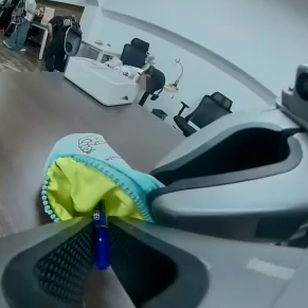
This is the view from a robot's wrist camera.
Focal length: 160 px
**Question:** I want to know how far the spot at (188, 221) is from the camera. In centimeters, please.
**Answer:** That's 7.5 centimeters.

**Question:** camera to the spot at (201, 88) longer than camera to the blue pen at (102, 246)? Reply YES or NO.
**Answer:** YES

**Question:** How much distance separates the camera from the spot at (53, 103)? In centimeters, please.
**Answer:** About 35.4 centimeters from the camera.

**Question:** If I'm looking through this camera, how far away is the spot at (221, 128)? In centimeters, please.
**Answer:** I'd estimate 10.6 centimeters.

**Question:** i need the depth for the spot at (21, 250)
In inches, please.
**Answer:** That's 1.8 inches.

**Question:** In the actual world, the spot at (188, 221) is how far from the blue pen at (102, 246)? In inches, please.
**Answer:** Around 2.7 inches, point to point.

